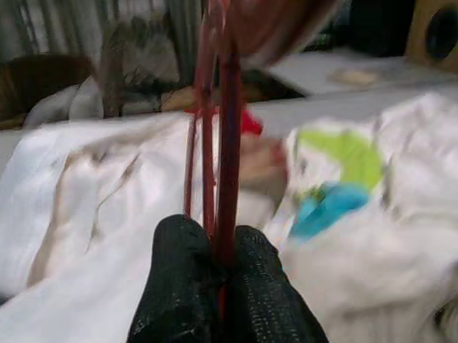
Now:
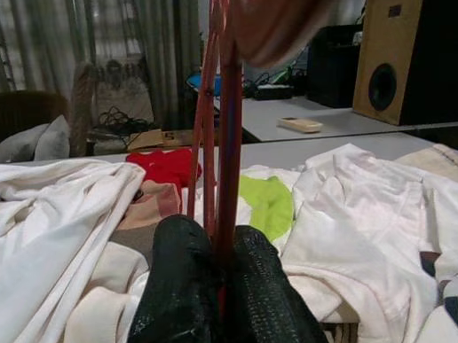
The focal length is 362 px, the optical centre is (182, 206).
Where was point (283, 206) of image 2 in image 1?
[370, 157]
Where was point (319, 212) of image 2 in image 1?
[414, 162]
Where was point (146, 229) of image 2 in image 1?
[264, 179]
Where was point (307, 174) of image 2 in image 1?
[389, 125]
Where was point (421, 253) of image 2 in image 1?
out of view
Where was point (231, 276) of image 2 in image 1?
on the gripper
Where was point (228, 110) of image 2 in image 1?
on the gripper
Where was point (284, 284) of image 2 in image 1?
on the gripper
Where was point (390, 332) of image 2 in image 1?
out of view
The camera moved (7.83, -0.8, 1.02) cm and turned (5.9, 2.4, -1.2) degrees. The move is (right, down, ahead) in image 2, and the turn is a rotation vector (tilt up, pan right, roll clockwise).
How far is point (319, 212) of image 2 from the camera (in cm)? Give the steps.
Same point in image 1: (414, 162)
Lens distortion: small
Corrected for the turn = (414, 162) rotated by (-5.9, -2.4, 1.2) degrees = (392, 205)
Shift in x = 392 − 319 = 73 px
Pixels from centre = 392 − 182 = 210 px
Depth = (focal length × move right − pixels from centre × move ahead) / shift = (362 × 7.83 − 210 × 1.02) / 73 = (2834.46 − 214.2) / 73 = 2620.26 / 73 = 35.9 cm
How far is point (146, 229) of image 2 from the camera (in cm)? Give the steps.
Same point in image 1: (264, 179)
Lens distortion: small
Corrected for the turn = (264, 179) rotated by (-5.9, -2.4, 1.2) degrees = (248, 218)
Shift in x = 248 − 146 = 102 px
Pixels from centre = 248 − 182 = 66 px
Depth = (focal length × move right − pixels from centre × move ahead) / shift = (362 × 7.83 − 66 × 1.02) / 102 = (2834.46 − 67.32) / 102 = 2767.14 / 102 = 27.1 cm
